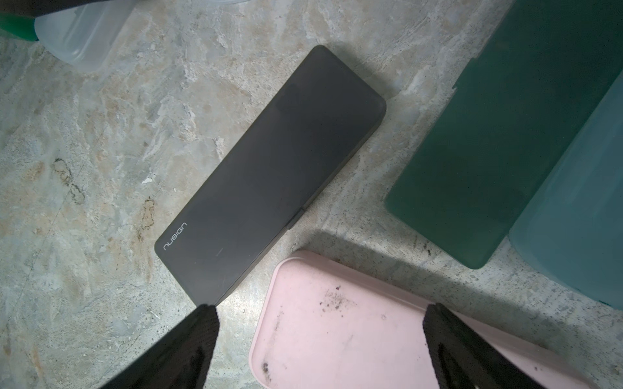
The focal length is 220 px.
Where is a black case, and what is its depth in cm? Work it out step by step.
Position in the image: (323, 114)
Edges: (178, 281), (356, 75)
Apparent size = √((356 - 178)² + (281 - 75)²) = 272 px
Real size ≈ 19.4 cm
Depth = focal length · real size / apparent size = 220 · 19.4 / 272 = 15.7 cm
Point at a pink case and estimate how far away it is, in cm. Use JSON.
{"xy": [340, 333], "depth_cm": 14.1}
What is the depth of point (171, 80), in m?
0.206
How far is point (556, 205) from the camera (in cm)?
13.4
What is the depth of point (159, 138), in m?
0.206
